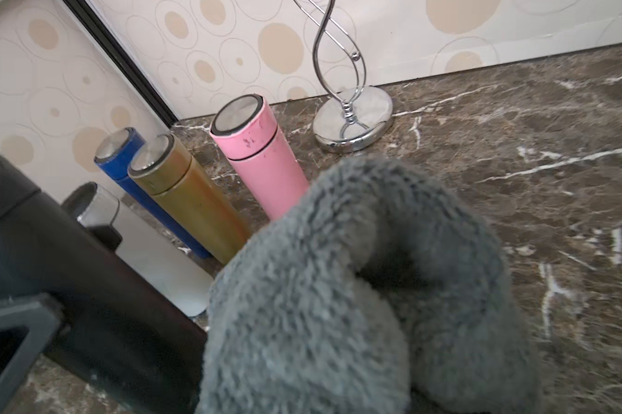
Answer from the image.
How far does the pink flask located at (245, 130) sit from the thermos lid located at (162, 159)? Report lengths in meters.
roughly 0.097 m

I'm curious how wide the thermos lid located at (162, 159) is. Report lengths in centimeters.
roughly 5.9 cm

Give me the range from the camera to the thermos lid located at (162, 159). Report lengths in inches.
roughly 12.4 in

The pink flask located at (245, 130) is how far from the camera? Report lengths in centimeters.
roughly 27.9 cm

